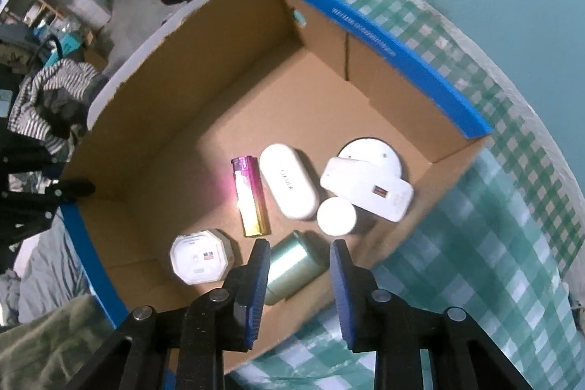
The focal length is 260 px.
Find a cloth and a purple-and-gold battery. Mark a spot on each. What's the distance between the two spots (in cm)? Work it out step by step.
Cloth: pixel (478, 254), depth ≈ 21.2 cm
Purple-and-gold battery: pixel (246, 168), depth ≈ 24.0 cm
Offset in the image plane ≈ 25.4 cm
Depth offset = 24.0 - 21.2 = 2.8 cm
Straight-line distance = √(offset in the image plane² + depth offset²) = √(25.4² + 2.8²) = 25.6 cm
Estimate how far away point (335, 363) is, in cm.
21.9
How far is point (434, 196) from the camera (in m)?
0.14
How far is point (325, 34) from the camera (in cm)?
20.4
